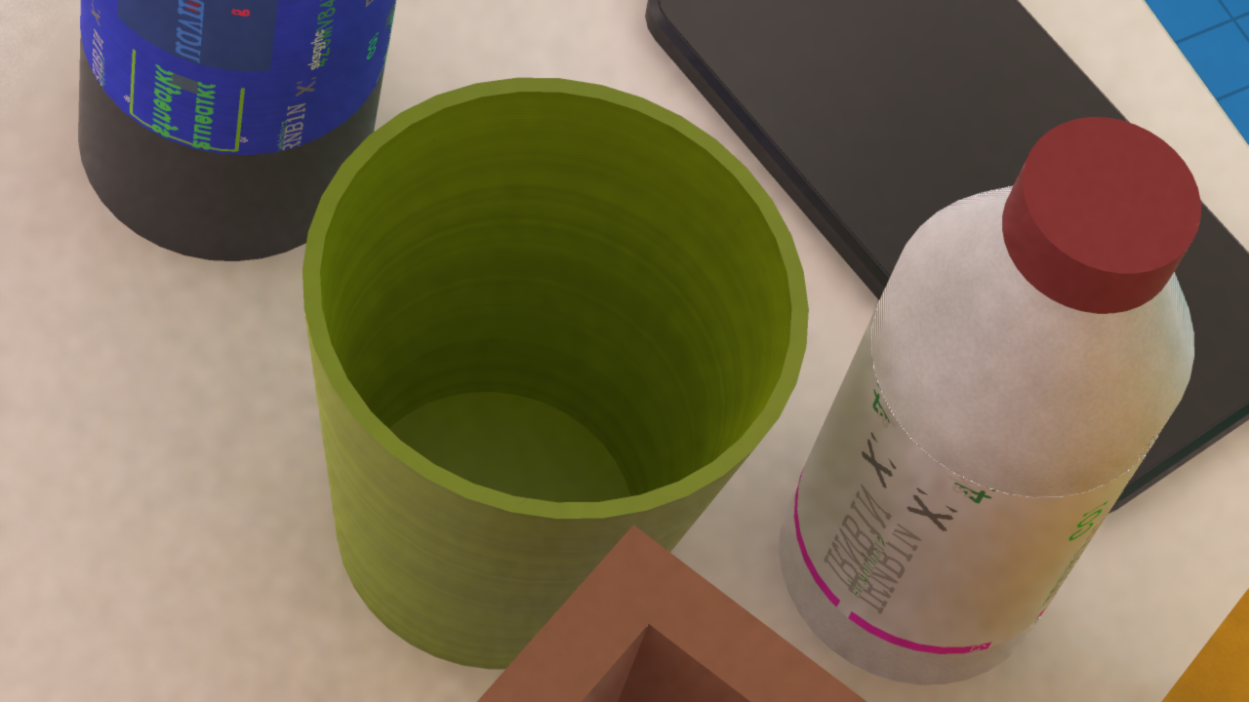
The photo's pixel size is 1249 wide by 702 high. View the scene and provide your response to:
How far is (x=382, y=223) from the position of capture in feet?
1.89

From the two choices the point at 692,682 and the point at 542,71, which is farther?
the point at 542,71

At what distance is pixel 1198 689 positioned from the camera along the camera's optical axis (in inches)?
19.91

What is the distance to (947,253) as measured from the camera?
547 mm

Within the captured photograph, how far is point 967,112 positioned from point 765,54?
4.5 centimetres

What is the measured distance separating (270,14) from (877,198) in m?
0.15

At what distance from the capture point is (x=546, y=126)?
0.58 m

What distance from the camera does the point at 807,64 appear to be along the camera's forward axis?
0.69m

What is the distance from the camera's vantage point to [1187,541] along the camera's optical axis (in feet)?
2.14

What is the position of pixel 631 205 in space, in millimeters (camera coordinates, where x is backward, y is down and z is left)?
(-590, -27, -1)

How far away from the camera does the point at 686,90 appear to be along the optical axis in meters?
0.69

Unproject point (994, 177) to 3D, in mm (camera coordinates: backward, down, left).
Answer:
(-680, -37, -78)

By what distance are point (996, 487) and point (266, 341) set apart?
0.16 meters

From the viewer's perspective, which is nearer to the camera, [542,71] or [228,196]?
[228,196]

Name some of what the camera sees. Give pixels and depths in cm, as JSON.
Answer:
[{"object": "bottle", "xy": [996, 407], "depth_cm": 54.2}]

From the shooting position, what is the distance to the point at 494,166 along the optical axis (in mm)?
584

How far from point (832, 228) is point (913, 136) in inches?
1.17

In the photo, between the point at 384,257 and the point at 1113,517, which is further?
the point at 1113,517
